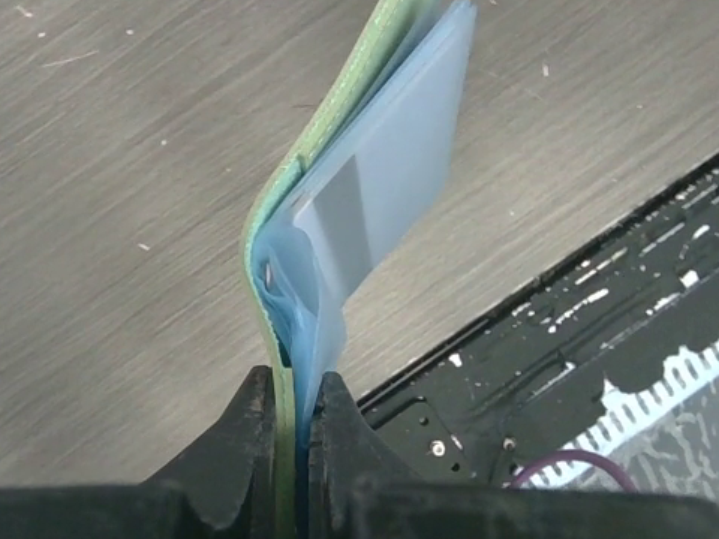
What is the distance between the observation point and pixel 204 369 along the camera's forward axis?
427 millimetres

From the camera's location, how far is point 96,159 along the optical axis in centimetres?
41.0

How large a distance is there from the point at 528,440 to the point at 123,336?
0.950 ft

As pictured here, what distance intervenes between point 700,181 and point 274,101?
30.4cm

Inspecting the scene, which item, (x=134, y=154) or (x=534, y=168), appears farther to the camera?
(x=534, y=168)

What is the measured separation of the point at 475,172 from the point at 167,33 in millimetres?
223

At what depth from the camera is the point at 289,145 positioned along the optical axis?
0.43 meters

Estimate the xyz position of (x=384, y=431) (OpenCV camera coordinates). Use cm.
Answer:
(1.6, 11.0, 43.6)

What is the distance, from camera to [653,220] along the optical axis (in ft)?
1.55

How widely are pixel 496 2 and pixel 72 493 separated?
1.543 ft

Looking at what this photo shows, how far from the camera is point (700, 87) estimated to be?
476mm

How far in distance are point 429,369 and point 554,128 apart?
186mm

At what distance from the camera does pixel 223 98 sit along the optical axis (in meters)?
0.42

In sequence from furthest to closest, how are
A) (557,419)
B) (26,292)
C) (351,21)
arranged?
(557,419), (351,21), (26,292)

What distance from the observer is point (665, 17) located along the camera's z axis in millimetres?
470

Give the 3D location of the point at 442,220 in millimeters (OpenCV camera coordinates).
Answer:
(55, -32, 450)

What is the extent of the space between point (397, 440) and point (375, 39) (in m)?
0.36

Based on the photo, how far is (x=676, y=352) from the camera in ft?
1.57

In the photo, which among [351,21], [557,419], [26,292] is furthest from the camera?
[557,419]

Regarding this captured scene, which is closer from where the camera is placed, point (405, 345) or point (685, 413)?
point (405, 345)

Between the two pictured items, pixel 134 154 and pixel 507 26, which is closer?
pixel 134 154

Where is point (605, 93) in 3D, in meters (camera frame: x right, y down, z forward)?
(0.167, -0.120, 0.465)

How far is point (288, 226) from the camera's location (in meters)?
0.12
